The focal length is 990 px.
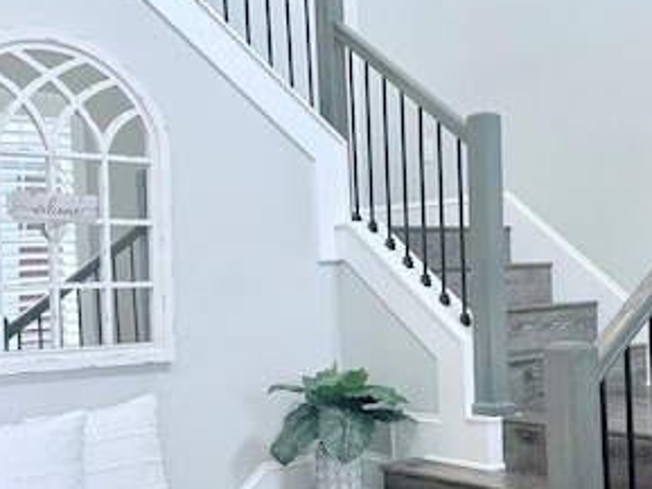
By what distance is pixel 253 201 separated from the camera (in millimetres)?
3994

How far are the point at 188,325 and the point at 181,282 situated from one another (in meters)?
0.17

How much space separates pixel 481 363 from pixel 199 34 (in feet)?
5.44

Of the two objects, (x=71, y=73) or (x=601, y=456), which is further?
(x=71, y=73)

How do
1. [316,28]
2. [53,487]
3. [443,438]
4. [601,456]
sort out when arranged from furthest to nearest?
[316,28]
[443,438]
[53,487]
[601,456]

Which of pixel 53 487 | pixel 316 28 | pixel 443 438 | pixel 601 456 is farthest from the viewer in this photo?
pixel 316 28

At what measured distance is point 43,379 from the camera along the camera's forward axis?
11.2 ft

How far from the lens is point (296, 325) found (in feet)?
13.4

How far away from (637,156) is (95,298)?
238 cm

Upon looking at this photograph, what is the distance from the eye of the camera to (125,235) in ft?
11.9

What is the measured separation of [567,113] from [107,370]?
2416 mm

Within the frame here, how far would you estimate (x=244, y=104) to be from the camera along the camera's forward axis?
399cm

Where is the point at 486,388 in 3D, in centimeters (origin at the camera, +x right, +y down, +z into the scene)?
(59, 53, 358)

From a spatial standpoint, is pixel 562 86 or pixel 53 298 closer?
pixel 53 298

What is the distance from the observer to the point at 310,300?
4157 millimetres

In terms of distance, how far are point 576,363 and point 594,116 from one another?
2425 mm

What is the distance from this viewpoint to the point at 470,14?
201 inches

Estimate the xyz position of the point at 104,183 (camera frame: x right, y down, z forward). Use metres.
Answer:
(-0.79, -0.21, 3.56)

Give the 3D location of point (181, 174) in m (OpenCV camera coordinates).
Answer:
(-0.55, -0.26, 3.79)

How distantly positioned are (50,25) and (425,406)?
77.2 inches

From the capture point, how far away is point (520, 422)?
357cm

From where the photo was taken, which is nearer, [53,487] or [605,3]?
[53,487]

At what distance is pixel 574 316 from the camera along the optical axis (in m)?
4.32
